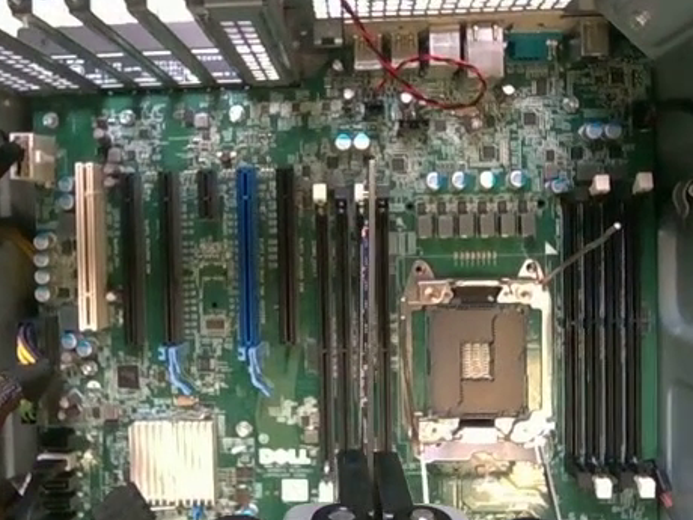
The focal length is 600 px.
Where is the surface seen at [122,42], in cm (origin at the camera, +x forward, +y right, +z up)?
(23.0, -8.9, 8.7)

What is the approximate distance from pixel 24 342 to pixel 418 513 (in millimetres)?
241

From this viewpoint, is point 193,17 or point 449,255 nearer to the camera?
point 193,17

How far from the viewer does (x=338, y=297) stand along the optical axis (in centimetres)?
30.7

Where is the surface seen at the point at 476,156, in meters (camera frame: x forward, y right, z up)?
(0.305, 0.066, 0.053)

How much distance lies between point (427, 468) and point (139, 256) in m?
0.185

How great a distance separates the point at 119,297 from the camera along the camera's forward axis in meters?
0.306

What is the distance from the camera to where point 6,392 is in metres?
0.237

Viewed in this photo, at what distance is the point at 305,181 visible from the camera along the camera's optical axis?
30.7 centimetres

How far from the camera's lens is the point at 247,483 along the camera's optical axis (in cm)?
31.4

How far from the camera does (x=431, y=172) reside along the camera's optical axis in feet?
0.993

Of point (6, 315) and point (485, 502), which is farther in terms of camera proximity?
point (485, 502)

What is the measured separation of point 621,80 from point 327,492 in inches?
10.19

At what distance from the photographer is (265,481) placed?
0.314 metres

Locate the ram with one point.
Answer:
(371, 314)

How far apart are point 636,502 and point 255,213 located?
0.807 feet

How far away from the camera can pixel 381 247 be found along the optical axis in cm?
30.4

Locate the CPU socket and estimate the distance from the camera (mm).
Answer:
[476, 368], 309 mm

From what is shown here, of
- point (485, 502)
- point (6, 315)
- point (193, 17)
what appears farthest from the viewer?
point (485, 502)
